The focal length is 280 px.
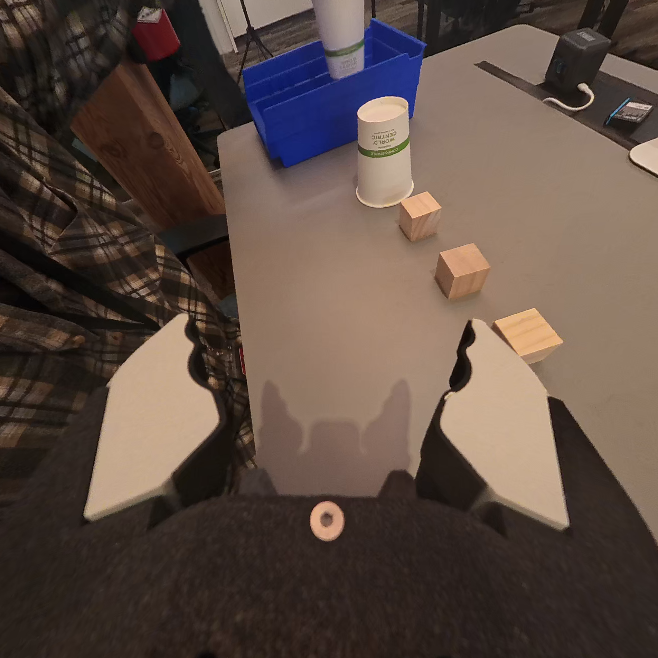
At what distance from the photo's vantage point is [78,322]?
286 millimetres

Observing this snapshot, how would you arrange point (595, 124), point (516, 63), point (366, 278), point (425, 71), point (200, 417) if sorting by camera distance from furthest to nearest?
1. point (425, 71)
2. point (516, 63)
3. point (595, 124)
4. point (366, 278)
5. point (200, 417)

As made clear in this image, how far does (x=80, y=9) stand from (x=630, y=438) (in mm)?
708

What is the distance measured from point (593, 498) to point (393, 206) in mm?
426

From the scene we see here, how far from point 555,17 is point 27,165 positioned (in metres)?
3.805

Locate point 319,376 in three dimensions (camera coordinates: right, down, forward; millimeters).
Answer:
(-11, 52, 305)

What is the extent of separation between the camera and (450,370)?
0.923ft

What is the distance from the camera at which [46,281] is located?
10.56 inches

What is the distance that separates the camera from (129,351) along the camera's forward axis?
31.1 cm

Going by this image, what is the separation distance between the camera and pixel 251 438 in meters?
0.430

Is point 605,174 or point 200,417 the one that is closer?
point 200,417

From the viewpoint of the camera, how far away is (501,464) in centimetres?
6.3

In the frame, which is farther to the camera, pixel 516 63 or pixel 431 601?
pixel 516 63

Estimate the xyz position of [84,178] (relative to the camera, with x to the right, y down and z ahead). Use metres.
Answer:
(-0.292, -0.180, 0.333)

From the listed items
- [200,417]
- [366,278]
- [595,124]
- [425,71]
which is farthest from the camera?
[425,71]

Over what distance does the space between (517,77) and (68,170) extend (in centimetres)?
75.1

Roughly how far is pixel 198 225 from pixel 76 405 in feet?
1.409

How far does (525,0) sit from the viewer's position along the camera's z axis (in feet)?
8.437

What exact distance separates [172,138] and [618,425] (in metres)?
0.958

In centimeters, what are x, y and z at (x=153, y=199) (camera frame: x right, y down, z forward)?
(-47.6, -35.2, 75.7)

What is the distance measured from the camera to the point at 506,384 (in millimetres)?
84

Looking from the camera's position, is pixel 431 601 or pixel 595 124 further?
pixel 595 124

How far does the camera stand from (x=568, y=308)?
0.289 metres
